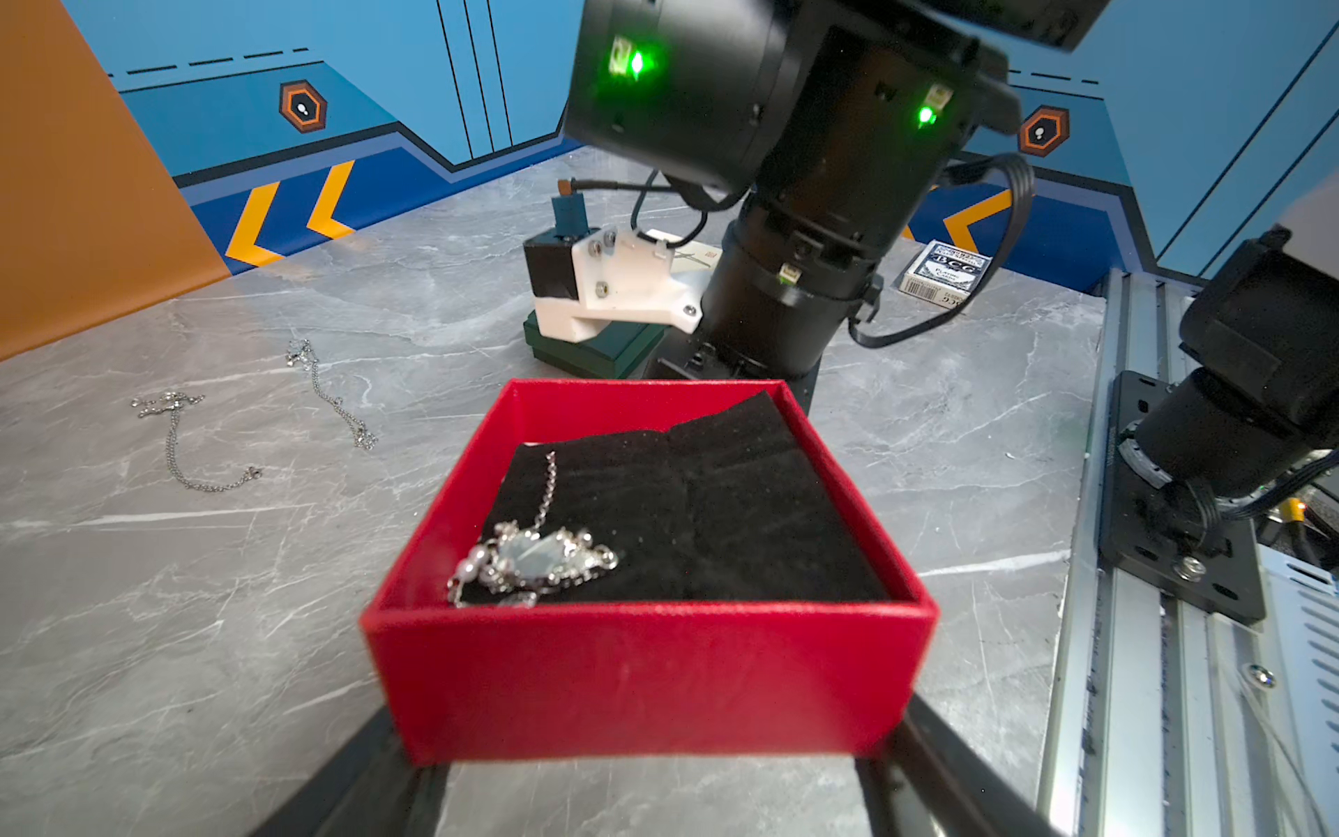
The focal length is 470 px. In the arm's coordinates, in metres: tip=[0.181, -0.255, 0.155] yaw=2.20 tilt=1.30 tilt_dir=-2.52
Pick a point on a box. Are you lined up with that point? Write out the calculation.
Box: at (816, 652)
Where the gripper would land if lowered vertically: (641, 819)
Offset right in the image ~ 0.022 m
Offset up in the image ~ -0.009 m (measured parallel to the ground, though from here the point appears above the landing spot)
Image right, in the arm's axes = (cos(yaw), sin(yaw)) = (cos(2.20), sin(2.20)) = (-0.589, 0.808)
Image up, in the arm's axes = (-sin(yaw), cos(yaw)) = (-0.808, -0.589)
Move = offset right * image right + offset up * image up = 0.022 * (-0.589, 0.808) + (-0.009) * (-0.808, -0.589) = (-0.006, 0.023) m
Goal = tip + move = (0.181, -0.255) + (-0.006, 0.023) = (0.175, -0.232) m
Length of the move = sqrt((-0.006)**2 + 0.023**2) = 0.024 m
Lined up (within 0.02 m)? 0.024 >= 0.02, so no
